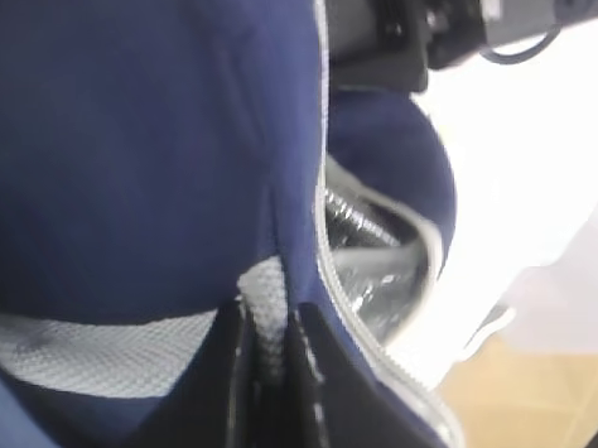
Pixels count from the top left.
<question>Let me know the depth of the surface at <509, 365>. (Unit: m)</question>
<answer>1.675 m</answer>
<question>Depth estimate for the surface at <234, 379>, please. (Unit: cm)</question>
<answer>8.9 cm</answer>
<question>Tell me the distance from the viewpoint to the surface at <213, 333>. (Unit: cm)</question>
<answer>10.3 cm</answer>
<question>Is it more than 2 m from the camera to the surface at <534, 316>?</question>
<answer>no</answer>
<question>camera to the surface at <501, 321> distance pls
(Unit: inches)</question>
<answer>59.7 in</answer>
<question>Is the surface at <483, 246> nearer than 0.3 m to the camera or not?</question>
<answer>no</answer>
